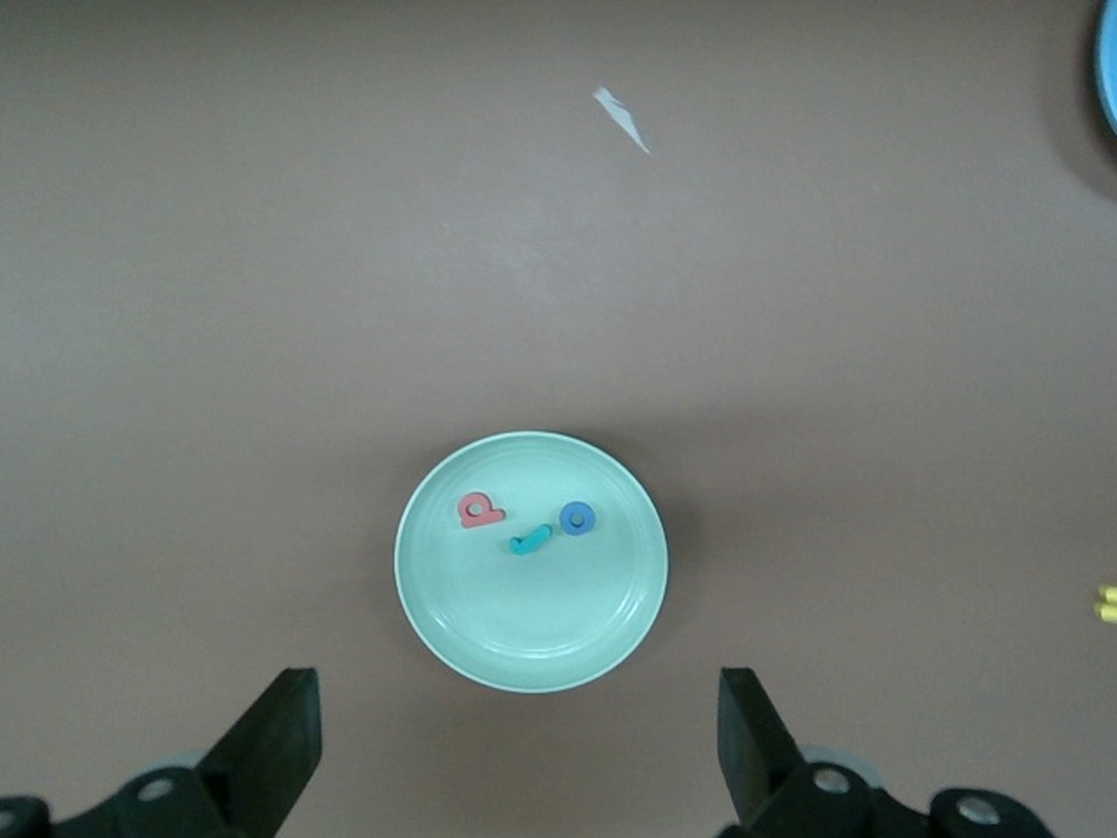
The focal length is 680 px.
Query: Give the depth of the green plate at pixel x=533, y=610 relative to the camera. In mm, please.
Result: 518 millimeters.
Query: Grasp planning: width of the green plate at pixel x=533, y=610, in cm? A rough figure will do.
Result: 20 centimeters.
